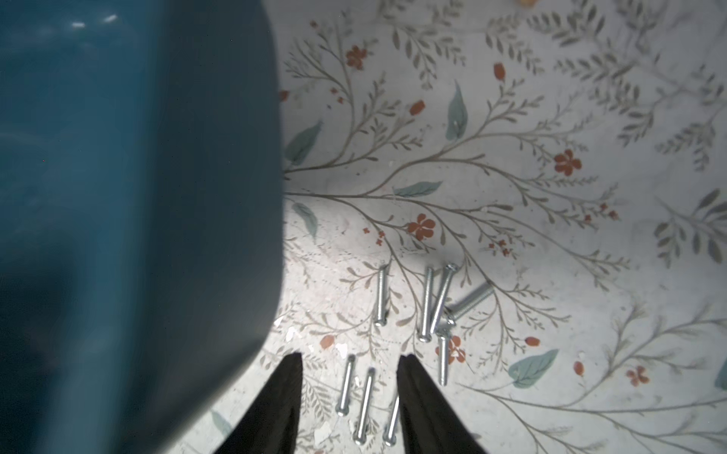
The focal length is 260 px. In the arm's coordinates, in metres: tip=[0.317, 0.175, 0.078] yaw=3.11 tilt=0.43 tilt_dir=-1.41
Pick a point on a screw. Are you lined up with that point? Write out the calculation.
Screw: pixel (342, 409)
Where the gripper would land: (365, 301)
Error right in the image ≈ -0.015 m
Error up in the image ≈ -0.069 m
Image right, in the arm's axes = (cos(yaw), sin(yaw)) = (cos(3.11), sin(3.11)) = (-1.000, 0.032)
Image up, in the arm's axes = (-sin(yaw), cos(yaw)) = (-0.032, -1.000)
Move = error right × image right + error up × image up = -0.015 × (-1.000, 0.032) + (-0.069) × (-0.032, -1.000) = (0.017, 0.069) m
Goal = tip + move = (0.317, 0.175) + (0.017, 0.069) = (0.334, 0.244) m
Distance to move = √(0.017² + 0.069²) = 0.071 m
Lined up (within 0.02 m)? 0.071 ≥ 0.02, so no
